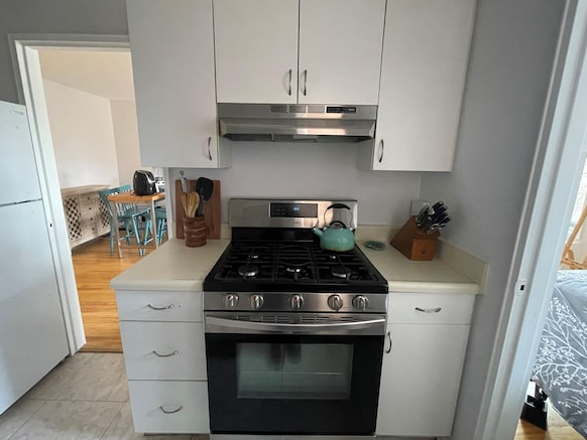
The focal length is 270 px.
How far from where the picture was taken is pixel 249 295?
3.59 ft

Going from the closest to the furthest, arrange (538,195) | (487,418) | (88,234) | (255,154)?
(538,195) < (487,418) < (255,154) < (88,234)

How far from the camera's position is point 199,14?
1201 millimetres

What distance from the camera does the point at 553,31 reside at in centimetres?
88

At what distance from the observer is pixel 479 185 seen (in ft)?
3.94

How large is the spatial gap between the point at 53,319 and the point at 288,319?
172 cm

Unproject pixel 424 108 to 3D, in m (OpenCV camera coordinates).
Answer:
(0.64, -0.55, 1.31)

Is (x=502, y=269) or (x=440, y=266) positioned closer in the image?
(x=502, y=269)

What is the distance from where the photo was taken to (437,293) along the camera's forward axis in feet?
3.84

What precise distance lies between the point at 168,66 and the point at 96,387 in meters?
1.98

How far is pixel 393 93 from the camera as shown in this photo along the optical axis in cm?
129

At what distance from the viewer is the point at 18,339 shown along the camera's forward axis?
1510mm

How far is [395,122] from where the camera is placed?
4.33ft

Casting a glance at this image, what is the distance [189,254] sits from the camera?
1444mm

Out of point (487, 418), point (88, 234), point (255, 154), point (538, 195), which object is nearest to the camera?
point (538, 195)

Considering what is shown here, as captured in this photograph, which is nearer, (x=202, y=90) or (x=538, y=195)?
(x=538, y=195)

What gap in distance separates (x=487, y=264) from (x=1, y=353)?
8.17 feet

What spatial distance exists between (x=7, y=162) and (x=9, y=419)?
4.73 ft

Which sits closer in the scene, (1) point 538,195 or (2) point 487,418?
(1) point 538,195

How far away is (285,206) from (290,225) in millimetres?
117

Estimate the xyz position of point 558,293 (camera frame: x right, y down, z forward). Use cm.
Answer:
(170, 47, 174)

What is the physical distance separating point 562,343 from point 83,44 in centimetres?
326

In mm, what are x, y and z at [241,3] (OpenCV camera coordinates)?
(-236, -981, 1188)
